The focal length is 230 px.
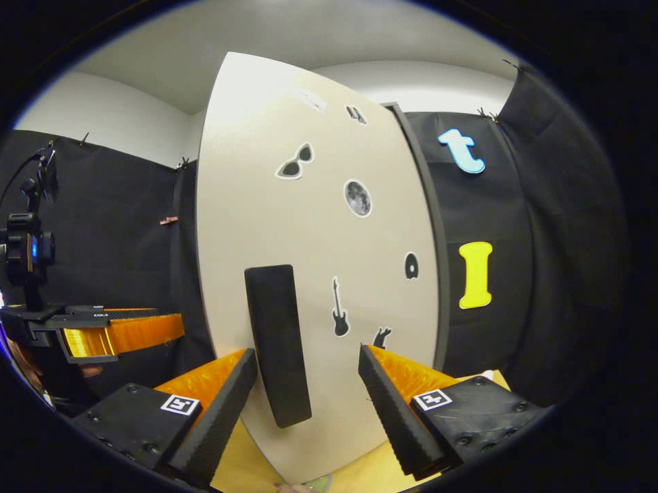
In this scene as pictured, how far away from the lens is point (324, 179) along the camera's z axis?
202 mm

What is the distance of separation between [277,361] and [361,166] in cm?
24.2

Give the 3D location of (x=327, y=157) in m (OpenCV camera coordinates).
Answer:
(0.001, -0.104, 0.211)

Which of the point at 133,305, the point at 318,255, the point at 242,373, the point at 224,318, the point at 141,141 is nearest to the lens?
the point at 242,373

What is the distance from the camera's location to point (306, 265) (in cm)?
17.3

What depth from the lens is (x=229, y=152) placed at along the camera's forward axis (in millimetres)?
140

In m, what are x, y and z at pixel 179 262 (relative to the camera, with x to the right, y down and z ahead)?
(-0.701, 0.084, 0.859)

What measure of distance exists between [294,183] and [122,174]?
3.875 ft

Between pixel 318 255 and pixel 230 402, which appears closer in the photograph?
pixel 230 402

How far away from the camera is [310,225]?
0.181m

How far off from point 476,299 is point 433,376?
0.837 metres

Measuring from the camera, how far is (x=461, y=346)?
0.704 meters

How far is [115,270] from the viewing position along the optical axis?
617 mm

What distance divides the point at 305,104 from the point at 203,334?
40.15 inches

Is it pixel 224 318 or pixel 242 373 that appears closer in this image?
pixel 242 373

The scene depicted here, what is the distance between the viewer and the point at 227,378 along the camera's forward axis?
8.7 centimetres

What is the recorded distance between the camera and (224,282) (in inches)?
4.96

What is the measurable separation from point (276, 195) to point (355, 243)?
95mm

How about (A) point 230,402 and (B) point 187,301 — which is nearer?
(A) point 230,402

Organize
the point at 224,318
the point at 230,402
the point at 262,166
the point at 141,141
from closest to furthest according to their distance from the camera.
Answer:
the point at 230,402, the point at 224,318, the point at 262,166, the point at 141,141

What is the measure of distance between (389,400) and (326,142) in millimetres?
252

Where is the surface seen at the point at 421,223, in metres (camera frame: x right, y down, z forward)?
(0.151, -0.042, 0.331)

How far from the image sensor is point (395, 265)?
0.856ft
